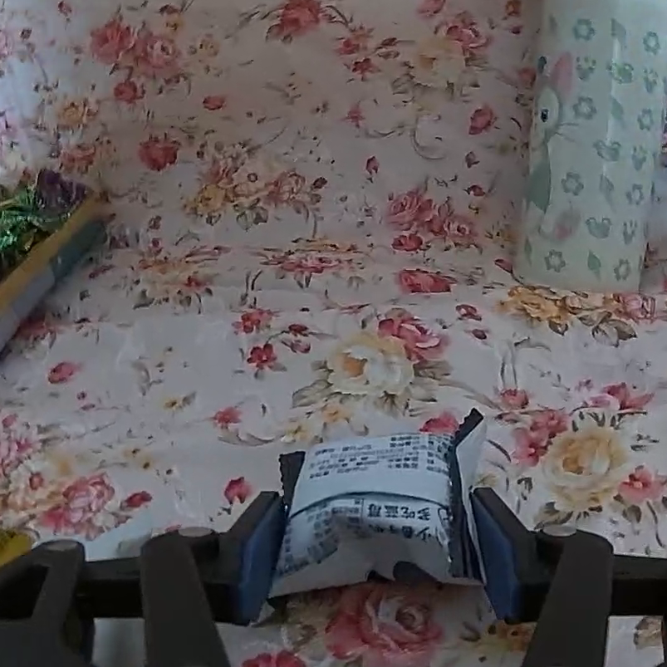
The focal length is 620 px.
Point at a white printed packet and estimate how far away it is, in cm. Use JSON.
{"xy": [370, 506], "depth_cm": 12.1}
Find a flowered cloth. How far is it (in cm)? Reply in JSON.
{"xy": [264, 26], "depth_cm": 29.3}
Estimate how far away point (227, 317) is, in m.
0.260
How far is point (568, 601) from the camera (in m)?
0.072
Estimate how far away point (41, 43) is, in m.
0.289
